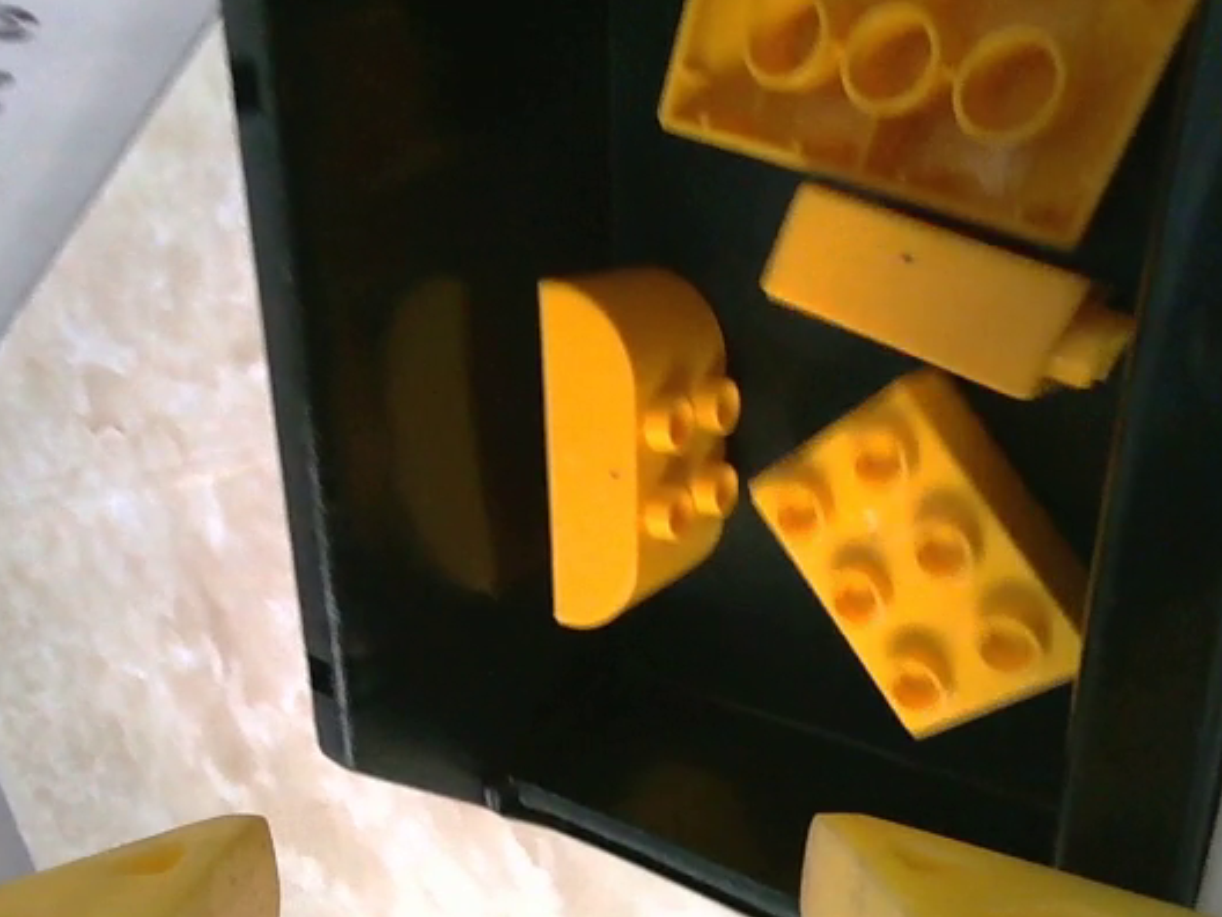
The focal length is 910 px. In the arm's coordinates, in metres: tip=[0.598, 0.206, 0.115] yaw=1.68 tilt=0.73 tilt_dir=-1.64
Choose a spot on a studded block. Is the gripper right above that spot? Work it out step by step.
Studded block: at (917, 549)
Going straight down, the gripper lands at: (845, 618)
Offset right in the picture ≈ 0.010 m
Offset up in the picture ≈ 0.015 m
Picture right, in the arm's axes = (cos(yaw), sin(yaw)) = (cos(1.68), sin(1.68)) = (-0.109, 0.994)
Picture up, in the arm's axes = (-sin(yaw), cos(yaw)) = (-0.994, -0.109)
Move = offset right × picture right + offset up × picture up = 0.010 × (-0.109, 0.994) + 0.015 × (-0.994, -0.109) = (-0.016, 0.008) m
Goal = tip + move = (0.598, 0.206) + (-0.016, 0.008) = (0.582, 0.214) m
Distance to move = √((-0.016)² + 0.008²) = 0.018 m
Lined up (within 0.02 m)? 0.018 < 0.02, so yes
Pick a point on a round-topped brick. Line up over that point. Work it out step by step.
Round-topped brick: at (630, 448)
Going straight down, the gripper lands at: (845, 618)
Offset right in the picture ≈ -0.037 m
Offset up in the picture ≈ 0.024 m
Picture right, in the arm's axes = (cos(yaw), sin(yaw)) = (cos(1.68), sin(1.68)) = (-0.109, 0.994)
Picture up, in the arm's axes = (-sin(yaw), cos(yaw)) = (-0.994, -0.109)
Move = offset right × picture right + offset up × picture up = -0.037 × (-0.109, 0.994) + 0.024 × (-0.994, -0.109) = (-0.020, -0.039) m
Goal = tip + move = (0.598, 0.206) + (-0.020, -0.039) = (0.578, 0.167) m
Distance to move = √((-0.020)² + (-0.039)²) = 0.044 m
Already lined up (within 0.02 m)? 0.044 ≥ 0.02, so no
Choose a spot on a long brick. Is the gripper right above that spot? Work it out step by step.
Long brick: at (929, 54)
Going straight down, the gripper lands at: (845, 618)
Offset right in the picture ≈ 0.006 m
Offset up in the picture ≈ 0.082 m
Picture right, in the arm's axes = (cos(yaw), sin(yaw)) = (cos(1.68), sin(1.68)) = (-0.109, 0.994)
Picture up, in the arm's axes = (-sin(yaw), cos(yaw)) = (-0.994, -0.109)
Move = offset right × picture right + offset up × picture up = 0.006 × (-0.109, 0.994) + 0.082 × (-0.994, -0.109) = (-0.082, -0.003) m
Goal = tip + move = (0.598, 0.206) + (-0.082, -0.003) = (0.516, 0.203) m
Distance to move = √((-0.082)² + (-0.003)²) = 0.082 m
Lined up (within 0.02 m)? 0.082 ≥ 0.02, so no
